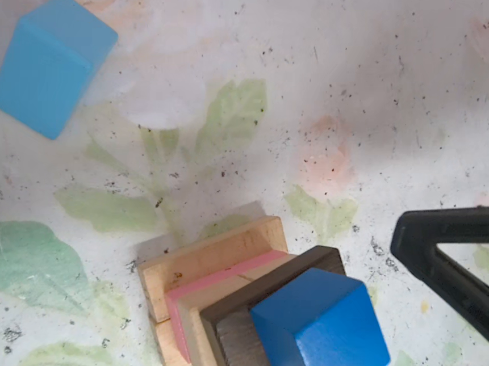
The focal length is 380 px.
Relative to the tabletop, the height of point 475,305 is 10.3 centimetres.
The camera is 18.7 centimetres above the tabletop.
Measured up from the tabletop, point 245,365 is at 6.5 centimetres.
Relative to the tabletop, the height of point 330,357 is 9.4 centimetres.
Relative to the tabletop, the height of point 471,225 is 10.3 centimetres.
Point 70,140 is 0.0 centimetres above the tabletop.
